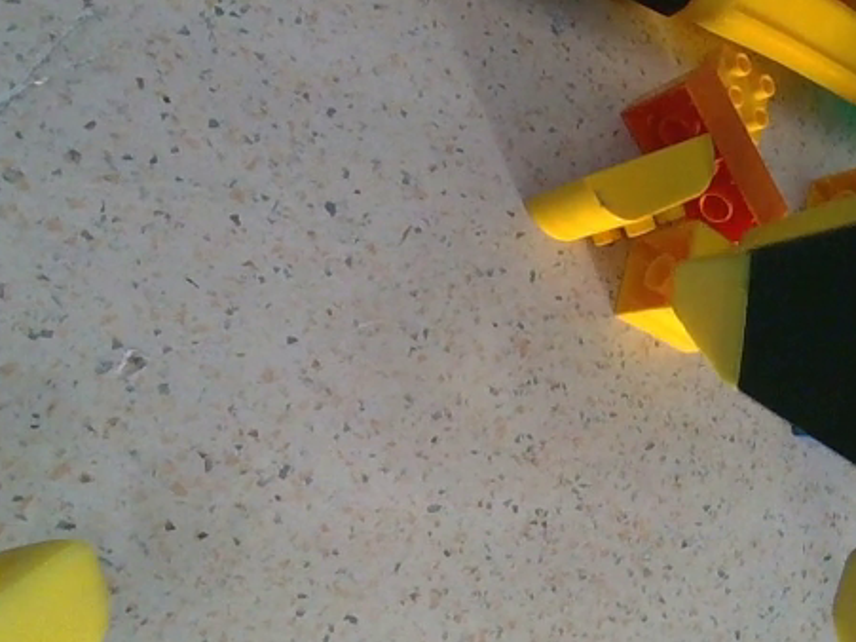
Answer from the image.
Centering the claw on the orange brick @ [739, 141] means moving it 4 in right and 0 in up.
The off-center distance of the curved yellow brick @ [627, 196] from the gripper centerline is 2 in right.
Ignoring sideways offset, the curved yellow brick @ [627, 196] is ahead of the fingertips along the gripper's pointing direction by 6 in.
